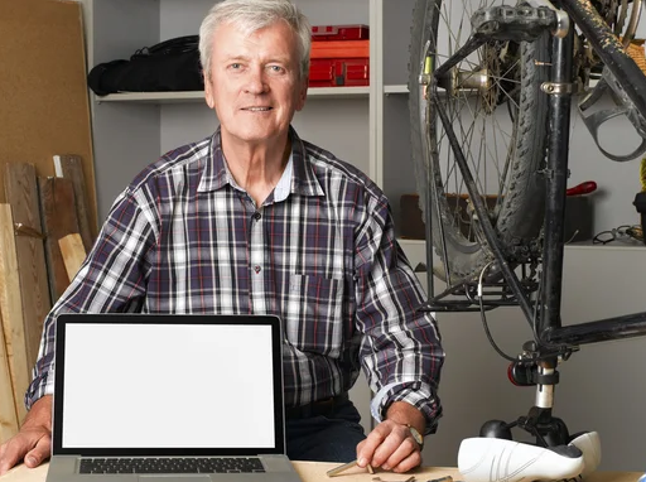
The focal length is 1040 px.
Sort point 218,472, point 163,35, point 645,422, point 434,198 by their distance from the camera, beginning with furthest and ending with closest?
point 163,35
point 645,422
point 434,198
point 218,472

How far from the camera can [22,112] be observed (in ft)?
10.2

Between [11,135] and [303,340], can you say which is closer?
[303,340]

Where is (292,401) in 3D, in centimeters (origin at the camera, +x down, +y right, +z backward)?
(28, -5, -180)

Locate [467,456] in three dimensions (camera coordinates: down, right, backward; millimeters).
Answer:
(241, 162, -1170)

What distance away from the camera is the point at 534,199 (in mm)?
1363

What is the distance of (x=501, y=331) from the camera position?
2.89 meters

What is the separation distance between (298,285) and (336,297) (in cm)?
7

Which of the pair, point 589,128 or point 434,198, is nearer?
point 589,128

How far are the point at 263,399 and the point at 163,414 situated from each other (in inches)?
5.1

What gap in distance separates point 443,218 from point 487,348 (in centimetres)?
122

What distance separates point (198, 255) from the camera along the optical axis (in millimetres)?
1816

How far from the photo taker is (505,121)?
3.09m

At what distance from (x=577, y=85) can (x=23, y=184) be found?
219cm

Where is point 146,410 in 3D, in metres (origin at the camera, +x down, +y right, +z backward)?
(0.21, -0.22, -1.32)

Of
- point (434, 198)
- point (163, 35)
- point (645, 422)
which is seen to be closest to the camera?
point (434, 198)

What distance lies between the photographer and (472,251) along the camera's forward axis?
63.1 inches

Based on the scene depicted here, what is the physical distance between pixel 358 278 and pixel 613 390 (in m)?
1.22

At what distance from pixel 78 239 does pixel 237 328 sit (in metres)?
1.93

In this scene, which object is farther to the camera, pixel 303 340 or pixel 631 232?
pixel 631 232

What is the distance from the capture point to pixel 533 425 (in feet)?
3.86

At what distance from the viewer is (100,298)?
1.76 metres

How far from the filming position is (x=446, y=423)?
3.02 m
